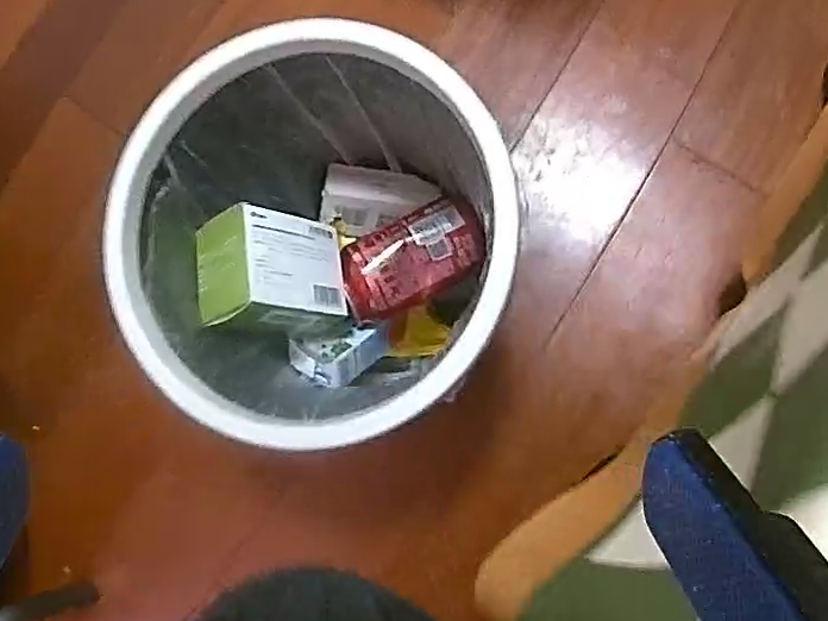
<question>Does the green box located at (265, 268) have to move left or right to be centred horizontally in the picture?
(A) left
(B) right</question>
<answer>(B) right</answer>
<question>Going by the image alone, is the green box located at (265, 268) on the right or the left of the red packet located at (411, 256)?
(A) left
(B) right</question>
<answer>(A) left</answer>
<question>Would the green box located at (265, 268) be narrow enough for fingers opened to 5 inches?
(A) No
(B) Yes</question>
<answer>(B) Yes</answer>
